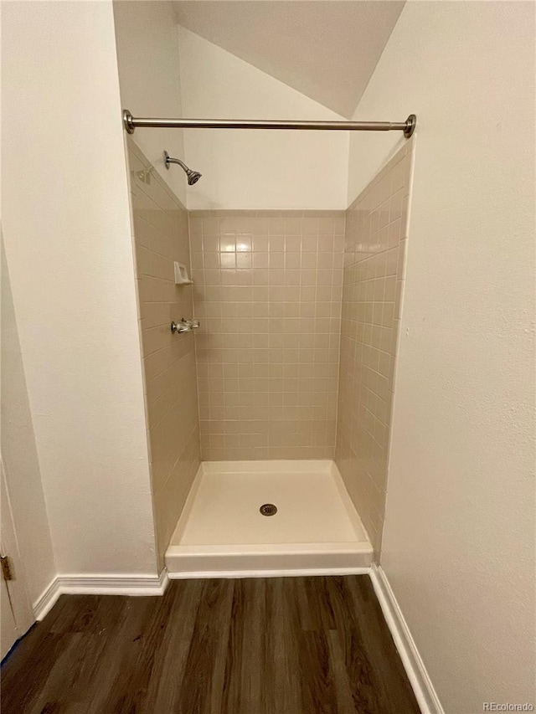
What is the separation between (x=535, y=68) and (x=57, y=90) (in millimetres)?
1216

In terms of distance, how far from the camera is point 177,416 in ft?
4.75

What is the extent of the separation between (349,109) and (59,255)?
5.37 feet

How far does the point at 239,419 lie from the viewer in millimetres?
1961

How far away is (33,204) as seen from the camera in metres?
0.90

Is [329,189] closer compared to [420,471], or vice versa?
[420,471]

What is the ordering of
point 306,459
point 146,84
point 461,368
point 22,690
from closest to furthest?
point 461,368
point 22,690
point 146,84
point 306,459

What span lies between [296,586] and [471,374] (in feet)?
3.79

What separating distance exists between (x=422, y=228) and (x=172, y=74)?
4.97ft

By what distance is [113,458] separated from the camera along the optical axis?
1.08 metres

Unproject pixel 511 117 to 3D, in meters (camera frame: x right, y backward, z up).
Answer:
(0.48, -0.55, 0.48)

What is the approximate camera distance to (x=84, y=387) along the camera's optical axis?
3.36 ft

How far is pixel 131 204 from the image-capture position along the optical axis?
924 mm

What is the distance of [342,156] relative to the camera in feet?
5.42

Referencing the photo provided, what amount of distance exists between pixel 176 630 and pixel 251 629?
0.28m

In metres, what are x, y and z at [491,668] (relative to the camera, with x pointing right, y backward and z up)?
(0.47, -0.59, -0.66)

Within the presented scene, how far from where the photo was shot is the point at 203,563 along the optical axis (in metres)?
1.25

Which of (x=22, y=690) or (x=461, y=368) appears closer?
(x=461, y=368)

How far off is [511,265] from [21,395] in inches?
57.4

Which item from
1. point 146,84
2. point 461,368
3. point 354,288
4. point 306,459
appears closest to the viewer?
point 461,368

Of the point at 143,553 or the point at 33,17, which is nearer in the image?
the point at 33,17

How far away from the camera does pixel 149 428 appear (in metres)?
1.08

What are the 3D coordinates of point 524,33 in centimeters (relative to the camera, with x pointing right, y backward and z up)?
(48, -52, 61)
